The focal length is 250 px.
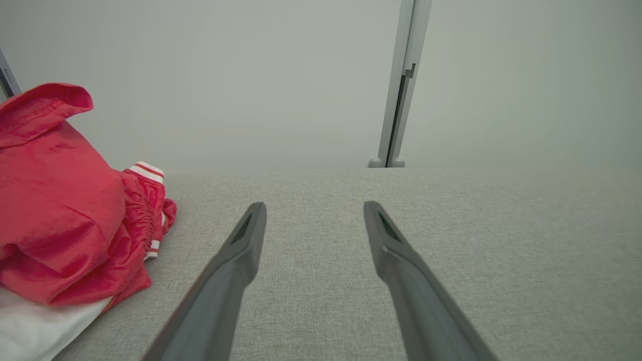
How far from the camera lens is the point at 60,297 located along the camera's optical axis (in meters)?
0.159

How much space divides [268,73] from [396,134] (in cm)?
40.1

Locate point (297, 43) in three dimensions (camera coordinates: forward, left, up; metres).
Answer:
(0.589, 0.058, 0.360)

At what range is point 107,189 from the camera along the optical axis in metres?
0.187

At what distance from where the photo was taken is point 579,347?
17.5cm

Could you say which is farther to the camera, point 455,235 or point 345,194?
point 345,194

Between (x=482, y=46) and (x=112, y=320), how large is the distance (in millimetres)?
861

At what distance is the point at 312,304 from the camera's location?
20.1 centimetres

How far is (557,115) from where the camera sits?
2.346 ft

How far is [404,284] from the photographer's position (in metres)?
0.071

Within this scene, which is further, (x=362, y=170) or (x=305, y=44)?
(x=305, y=44)

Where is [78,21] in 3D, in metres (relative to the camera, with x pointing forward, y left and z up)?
(0.527, 0.563, 0.396)

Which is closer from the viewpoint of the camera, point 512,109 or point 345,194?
point 345,194

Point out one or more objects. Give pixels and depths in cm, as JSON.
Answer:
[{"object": "garment", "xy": [64, 220], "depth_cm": 15.9}]

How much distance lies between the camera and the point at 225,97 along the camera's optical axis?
0.642m

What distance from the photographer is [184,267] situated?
0.231m

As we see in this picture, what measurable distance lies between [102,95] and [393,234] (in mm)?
842

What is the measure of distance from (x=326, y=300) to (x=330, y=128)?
572 millimetres
